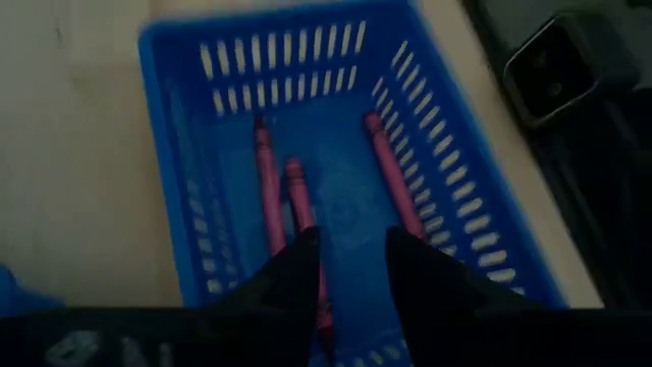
**For a person standing opposite the camera and facing it, which side of the maroon crayon near <268, 177> is the red crayon near <392, 173> on from their point of view, right or left?**
Left

**If the arms must not cross, with one working from the image's left and the other from its right, which object goes to the left arm, the maroon crayon near <268, 177> or the red crayon near <392, 173>?**
The maroon crayon

